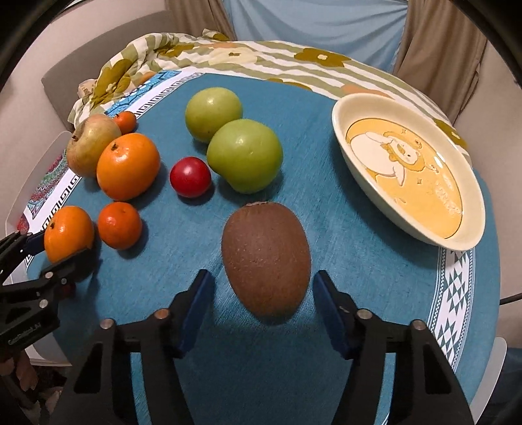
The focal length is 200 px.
Input: Can you estimate how far the bowl near (406,165) is from the blue cloth near (251,372)?
A. 5 inches B. 3 inches C. 9 inches
Output: C. 9 inches
Input: How wide is the kiwi from the gripper's point of view?
A. 8 inches B. 4 inches C. 2 inches
Output: C. 2 inches
Input: Distance of the kiwi from the lens?
A. 14 inches B. 7 inches C. 28 inches D. 4 inches
Output: D. 4 inches
